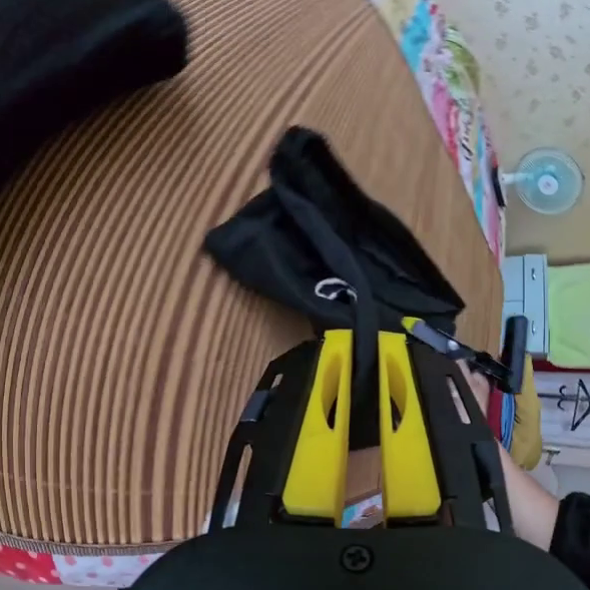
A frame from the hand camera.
Question: which is nearer, pixel (x=253, y=96) or pixel (x=560, y=172)
Answer: pixel (x=253, y=96)

Question: From the camera's point of view, which is nearer: pixel (x=429, y=216) or pixel (x=138, y=290)?
Answer: pixel (x=138, y=290)

Question: Can you tell how far pixel (x=512, y=213) is from the camera in cm?
Answer: 155.4 cm

Question: Need the closer of pixel (x=399, y=489) and pixel (x=236, y=343) to the camera.
Answer: pixel (x=399, y=489)

Question: Between pixel (x=138, y=290) and pixel (x=236, y=343), what's the distance in cm?
Answer: 8.6 cm

Question: From pixel (x=560, y=172), how far is pixel (x=253, y=96) in cm?
Answer: 146.7 cm

